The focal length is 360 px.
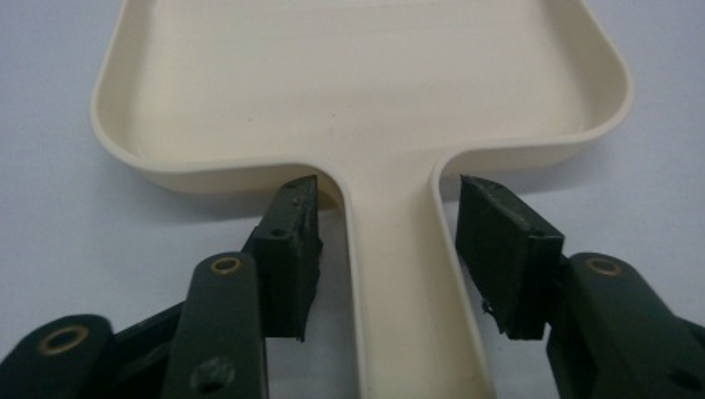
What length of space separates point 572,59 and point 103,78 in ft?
0.56

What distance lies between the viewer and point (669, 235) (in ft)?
0.37

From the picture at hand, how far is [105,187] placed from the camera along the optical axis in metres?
0.12

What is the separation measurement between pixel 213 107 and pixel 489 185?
0.10 meters

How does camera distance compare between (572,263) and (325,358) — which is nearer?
(572,263)

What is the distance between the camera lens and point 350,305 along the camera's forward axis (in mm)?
102

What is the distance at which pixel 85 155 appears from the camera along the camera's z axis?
125 millimetres

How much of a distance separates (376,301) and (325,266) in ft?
0.06

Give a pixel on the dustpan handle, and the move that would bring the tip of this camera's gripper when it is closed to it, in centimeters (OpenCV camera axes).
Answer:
[391,275], offset (0.2, 1.5, -0.7)

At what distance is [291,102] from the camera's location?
0.446ft

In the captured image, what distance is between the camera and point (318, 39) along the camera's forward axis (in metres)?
0.15

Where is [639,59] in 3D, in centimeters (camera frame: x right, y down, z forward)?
(11.9, -5.9, 14.9)

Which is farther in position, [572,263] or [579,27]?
[579,27]

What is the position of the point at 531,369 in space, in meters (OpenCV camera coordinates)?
(0.047, 0.045, 0.094)

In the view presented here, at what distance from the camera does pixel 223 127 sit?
130 millimetres

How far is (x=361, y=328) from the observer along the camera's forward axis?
0.316 feet

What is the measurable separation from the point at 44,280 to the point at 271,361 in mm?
72
